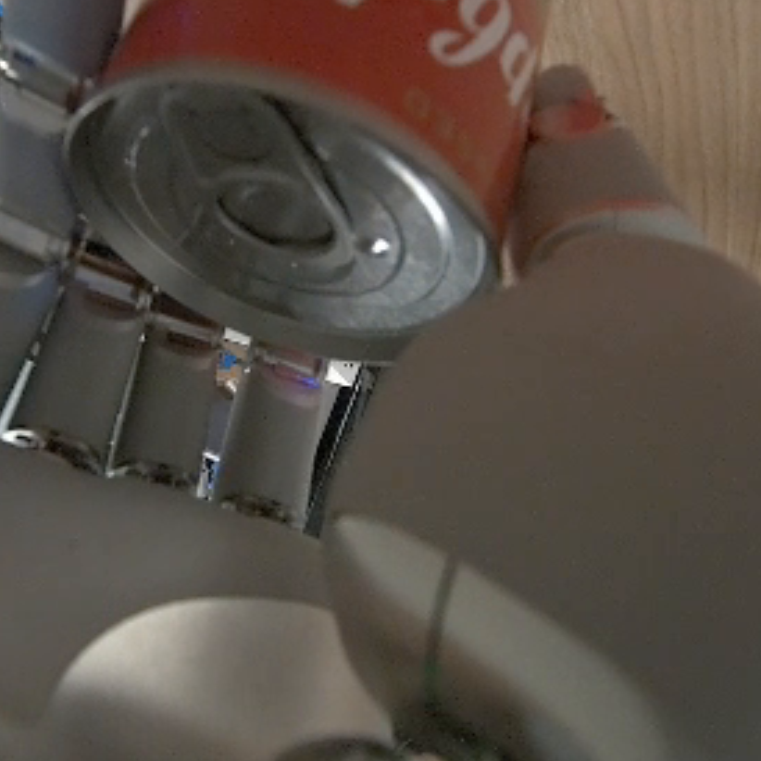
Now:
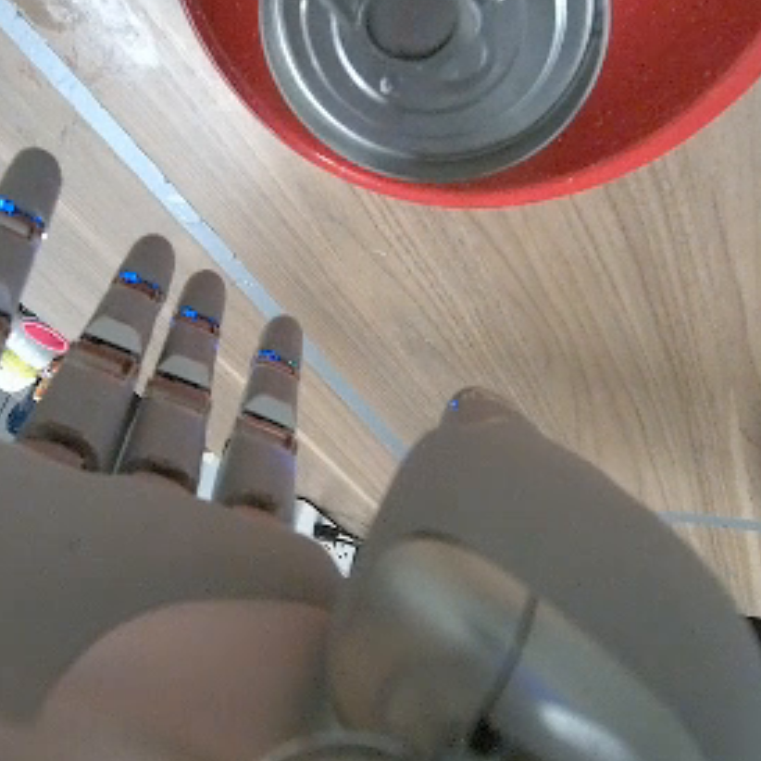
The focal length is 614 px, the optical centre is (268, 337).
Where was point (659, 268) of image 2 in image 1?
out of view
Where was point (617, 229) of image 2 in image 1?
out of view
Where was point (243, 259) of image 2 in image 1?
out of view
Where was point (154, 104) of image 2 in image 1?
out of view
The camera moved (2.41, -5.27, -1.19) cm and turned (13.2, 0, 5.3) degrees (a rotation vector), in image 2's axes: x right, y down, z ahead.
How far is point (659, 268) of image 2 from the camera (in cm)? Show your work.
Same point in image 1: out of view, so can't triangulate
Depth ≈ 28.3 cm
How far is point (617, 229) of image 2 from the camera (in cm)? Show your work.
Same point in image 1: out of view, so can't triangulate
Depth ≈ 27.3 cm
